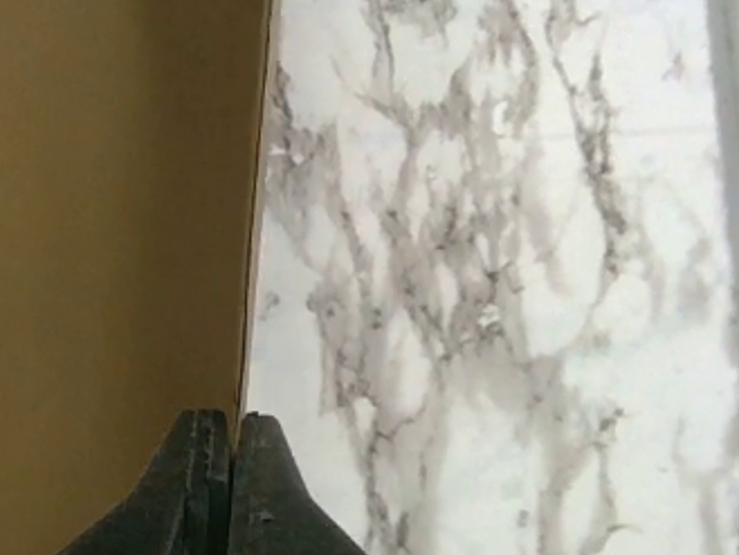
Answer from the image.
### Determine whether the surface at (x=665, y=32) or the surface at (x=391, y=326) is closer to the camera. Tell me briefly.
The surface at (x=391, y=326) is closer to the camera.

### how far apart the surface at (x=391, y=326) and the surface at (x=598, y=122)
(in millimeters) Tell me briefly.
Best guess: 144 mm.

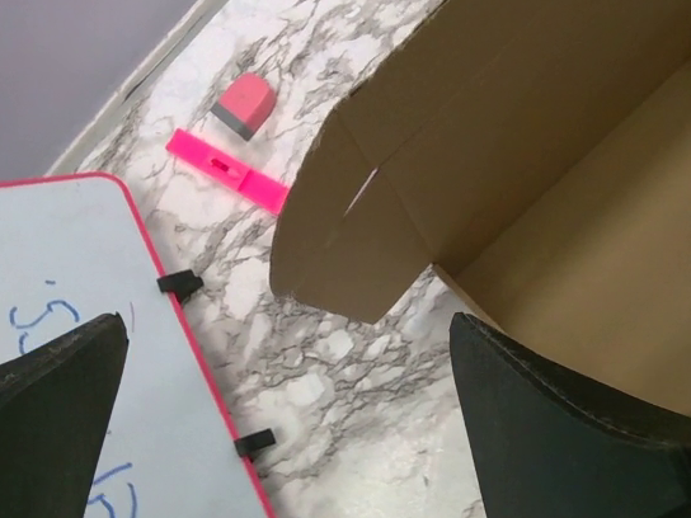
### Determine whether the surface at (x=6, y=53) or the surface at (x=612, y=46) is closer to the camera. Tell me briefly.
The surface at (x=612, y=46) is closer to the camera.

### how far apart the surface at (x=376, y=438) and the surface at (x=6, y=53)
(in millimeters) Tell me briefly.
Best guess: 467 mm.

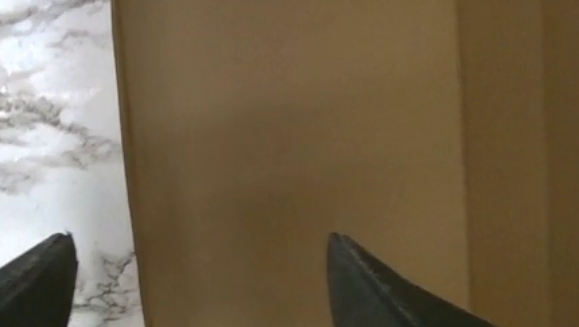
### how far apart the surface at (x=214, y=230) and the surface at (x=502, y=237)
(in millimeters) Tell me briefly.
Best guess: 144 mm.

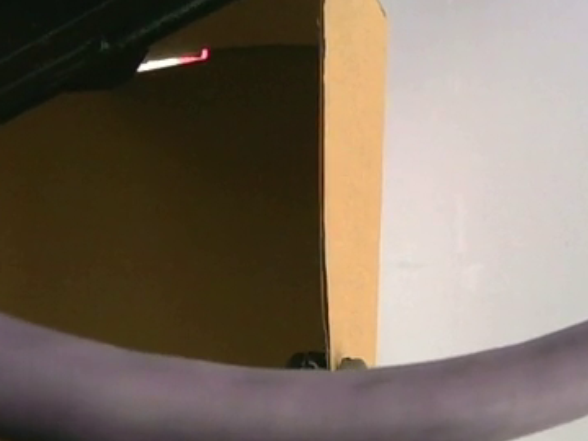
### how far apart the surface at (x=216, y=283) and the surface at (x=386, y=211)
(in millimeters) Tell me briefly.
Best guess: 448 mm.

